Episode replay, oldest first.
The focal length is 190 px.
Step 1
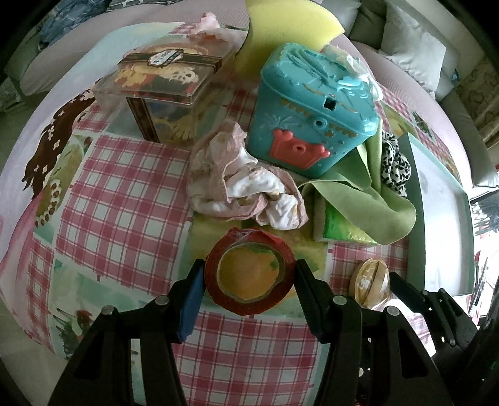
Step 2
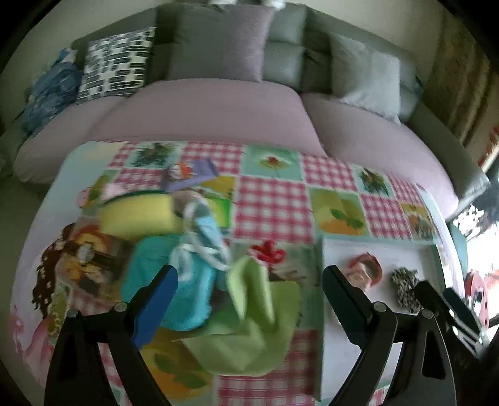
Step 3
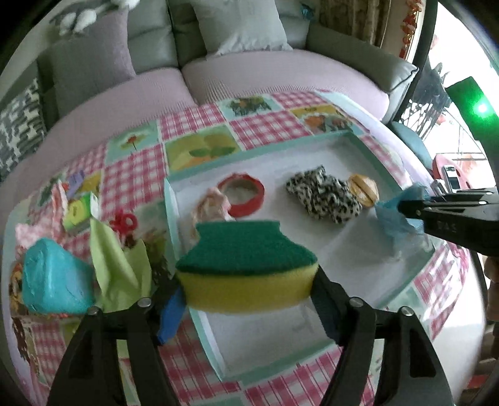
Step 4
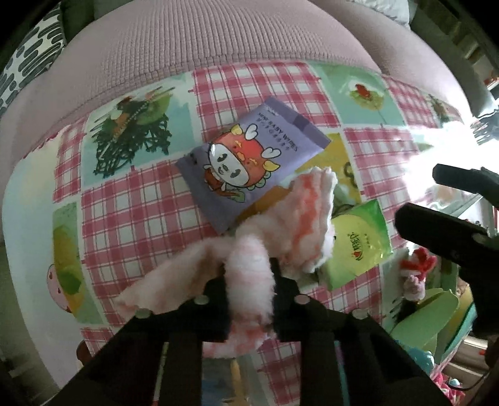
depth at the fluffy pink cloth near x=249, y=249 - 4 in
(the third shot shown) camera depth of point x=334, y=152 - 11 in
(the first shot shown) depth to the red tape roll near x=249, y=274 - 5 in
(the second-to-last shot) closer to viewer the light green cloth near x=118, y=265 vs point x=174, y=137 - the light green cloth near x=118, y=265
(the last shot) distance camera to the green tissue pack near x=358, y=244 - 4 in
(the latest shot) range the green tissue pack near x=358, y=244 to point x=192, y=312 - 4 in
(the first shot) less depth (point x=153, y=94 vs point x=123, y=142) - point x=153, y=94
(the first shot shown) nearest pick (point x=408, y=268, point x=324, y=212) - point x=324, y=212
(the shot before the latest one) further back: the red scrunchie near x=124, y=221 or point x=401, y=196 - the red scrunchie near x=124, y=221
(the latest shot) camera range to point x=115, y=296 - 5 in
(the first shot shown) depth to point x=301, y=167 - 6 in
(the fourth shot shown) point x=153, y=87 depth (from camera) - 5 in
